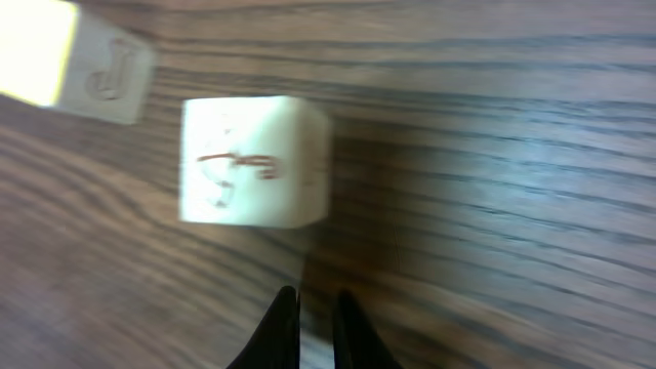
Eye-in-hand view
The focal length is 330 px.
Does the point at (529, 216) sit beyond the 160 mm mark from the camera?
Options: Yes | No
No
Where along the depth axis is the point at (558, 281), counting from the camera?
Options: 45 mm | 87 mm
87 mm
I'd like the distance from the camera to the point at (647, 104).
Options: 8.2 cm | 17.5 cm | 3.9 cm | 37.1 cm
8.2 cm
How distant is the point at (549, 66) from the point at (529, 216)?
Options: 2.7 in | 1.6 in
1.6 in
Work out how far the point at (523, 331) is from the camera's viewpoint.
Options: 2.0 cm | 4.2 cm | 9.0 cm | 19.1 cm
9.0 cm
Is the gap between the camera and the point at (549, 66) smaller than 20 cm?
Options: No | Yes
Yes
